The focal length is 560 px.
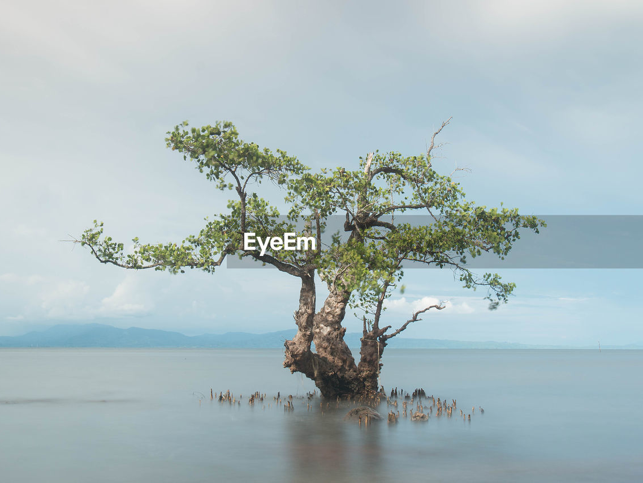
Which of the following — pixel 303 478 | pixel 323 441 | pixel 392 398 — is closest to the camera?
pixel 303 478

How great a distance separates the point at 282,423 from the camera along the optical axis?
80.6ft

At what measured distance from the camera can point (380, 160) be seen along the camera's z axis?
26.9m

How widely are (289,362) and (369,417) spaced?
4316 millimetres

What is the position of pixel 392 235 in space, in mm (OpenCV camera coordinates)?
(3297, -288, 25927)

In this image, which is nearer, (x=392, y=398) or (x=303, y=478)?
(x=303, y=478)

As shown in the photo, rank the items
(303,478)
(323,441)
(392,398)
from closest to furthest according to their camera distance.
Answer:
(303,478), (323,441), (392,398)

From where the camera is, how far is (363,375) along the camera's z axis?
28097 millimetres

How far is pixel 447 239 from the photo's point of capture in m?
25.3

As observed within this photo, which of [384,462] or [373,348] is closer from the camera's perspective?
[384,462]

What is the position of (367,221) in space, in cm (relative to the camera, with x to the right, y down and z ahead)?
(214, -95, 2619)

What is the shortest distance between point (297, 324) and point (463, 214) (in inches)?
355

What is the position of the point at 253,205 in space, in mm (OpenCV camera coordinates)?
(-3028, -1591, 25160)

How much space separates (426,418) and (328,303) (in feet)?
22.2

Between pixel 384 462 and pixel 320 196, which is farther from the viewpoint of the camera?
pixel 320 196

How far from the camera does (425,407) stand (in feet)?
95.1

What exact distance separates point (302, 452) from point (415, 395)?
16.1 metres

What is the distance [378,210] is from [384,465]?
1218cm

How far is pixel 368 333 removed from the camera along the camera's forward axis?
91.2 feet

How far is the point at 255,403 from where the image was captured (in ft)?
104

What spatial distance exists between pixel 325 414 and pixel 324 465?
9431 mm

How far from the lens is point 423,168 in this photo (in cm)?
2555

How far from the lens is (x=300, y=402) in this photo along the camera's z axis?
101 feet
